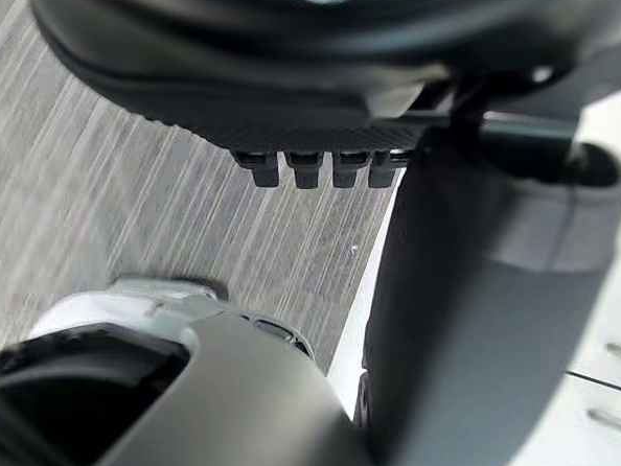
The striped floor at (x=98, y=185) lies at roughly 573 millimeters from the camera.
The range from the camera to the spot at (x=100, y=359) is 79 millimeters.
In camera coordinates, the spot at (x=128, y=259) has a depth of 587 millimeters.
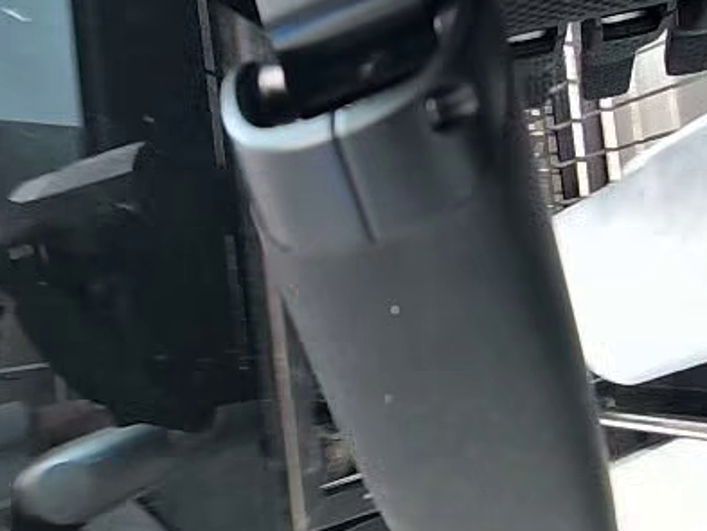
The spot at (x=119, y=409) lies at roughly 203 millimeters from the camera.
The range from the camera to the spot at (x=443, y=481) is 64 millimeters.
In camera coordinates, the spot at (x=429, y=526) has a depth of 69 millimeters.
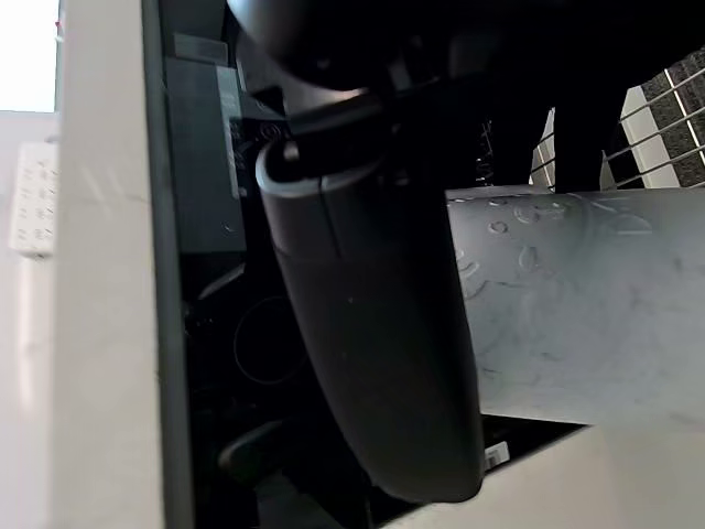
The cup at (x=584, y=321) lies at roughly 80 millimeters from the camera.
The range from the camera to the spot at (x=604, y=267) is 80 millimeters.
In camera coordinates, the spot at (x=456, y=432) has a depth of 63 millimeters.
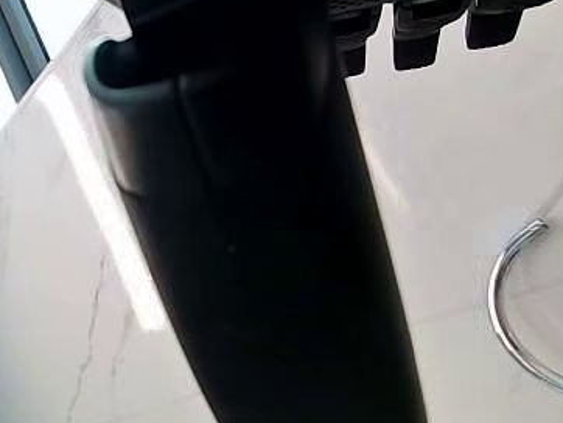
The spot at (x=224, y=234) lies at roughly 52 millimeters from the camera.
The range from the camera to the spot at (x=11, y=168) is 879 millimeters.
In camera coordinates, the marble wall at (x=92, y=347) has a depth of 817 millimeters.
